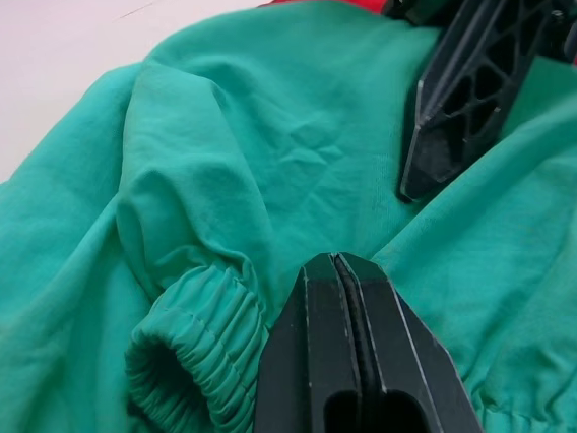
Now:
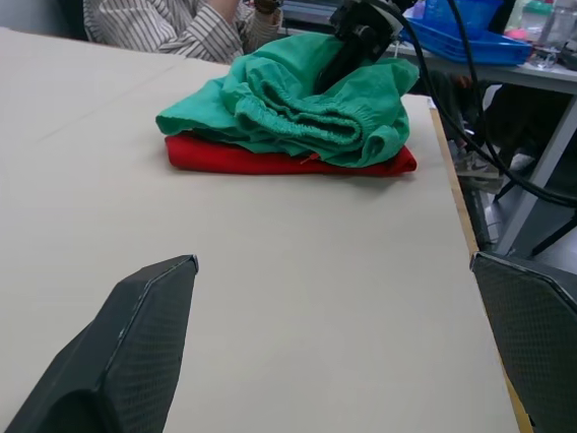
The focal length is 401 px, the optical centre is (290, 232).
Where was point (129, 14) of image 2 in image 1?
out of view
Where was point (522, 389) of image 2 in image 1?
on the gripper
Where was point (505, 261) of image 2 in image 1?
on the gripper
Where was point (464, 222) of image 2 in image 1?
out of view
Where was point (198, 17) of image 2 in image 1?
out of view
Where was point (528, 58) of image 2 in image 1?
out of view
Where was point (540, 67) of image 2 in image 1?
out of view
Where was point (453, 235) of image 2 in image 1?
out of view
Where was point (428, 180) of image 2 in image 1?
out of view
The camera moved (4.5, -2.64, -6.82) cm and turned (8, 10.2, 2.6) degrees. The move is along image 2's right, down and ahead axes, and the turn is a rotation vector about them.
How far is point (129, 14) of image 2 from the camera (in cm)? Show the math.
Match in image 1: out of view, so can't triangulate
Depth by eye ≈ 82.5 cm
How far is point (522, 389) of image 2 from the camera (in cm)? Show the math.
Match in image 1: it moves with the camera, so can't triangulate
Depth by eye ≈ 8.1 cm
